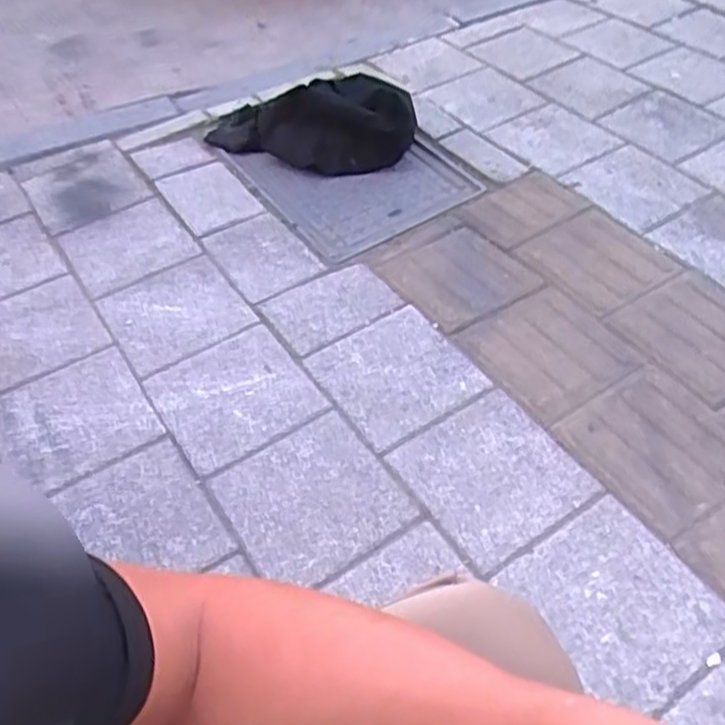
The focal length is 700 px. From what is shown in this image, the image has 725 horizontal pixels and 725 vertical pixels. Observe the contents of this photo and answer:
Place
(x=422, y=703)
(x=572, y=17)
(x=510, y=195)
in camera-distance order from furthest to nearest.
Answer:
(x=572, y=17)
(x=510, y=195)
(x=422, y=703)

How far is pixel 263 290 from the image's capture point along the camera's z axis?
4.492 ft

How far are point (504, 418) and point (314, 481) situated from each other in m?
0.324

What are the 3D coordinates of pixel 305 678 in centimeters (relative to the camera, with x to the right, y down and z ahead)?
(-2.6, 14.3, 31.6)

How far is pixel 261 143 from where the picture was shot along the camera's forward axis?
170.7 cm

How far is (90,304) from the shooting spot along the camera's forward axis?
1334 millimetres

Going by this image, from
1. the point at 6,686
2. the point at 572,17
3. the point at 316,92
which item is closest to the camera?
the point at 6,686

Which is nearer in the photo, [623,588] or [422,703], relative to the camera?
[422,703]

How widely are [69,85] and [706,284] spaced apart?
174.6 cm

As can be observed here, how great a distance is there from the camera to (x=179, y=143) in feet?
5.573

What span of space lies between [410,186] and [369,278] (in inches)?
12.81

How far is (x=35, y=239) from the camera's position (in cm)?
145.1

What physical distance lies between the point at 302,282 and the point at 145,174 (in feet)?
1.860

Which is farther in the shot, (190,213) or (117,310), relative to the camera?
(190,213)

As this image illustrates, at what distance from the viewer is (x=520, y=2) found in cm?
221.0

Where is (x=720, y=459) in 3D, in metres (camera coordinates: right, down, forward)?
(0.545, 0.148, 1.058)

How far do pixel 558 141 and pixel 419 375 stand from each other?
0.783m

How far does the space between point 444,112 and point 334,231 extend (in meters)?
0.513

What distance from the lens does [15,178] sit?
1615mm

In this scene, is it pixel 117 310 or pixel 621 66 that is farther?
pixel 621 66

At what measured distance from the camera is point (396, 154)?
1631mm

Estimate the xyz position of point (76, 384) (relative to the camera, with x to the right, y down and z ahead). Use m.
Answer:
(-0.501, 0.038, 1.217)

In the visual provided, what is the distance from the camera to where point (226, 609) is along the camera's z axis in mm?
336
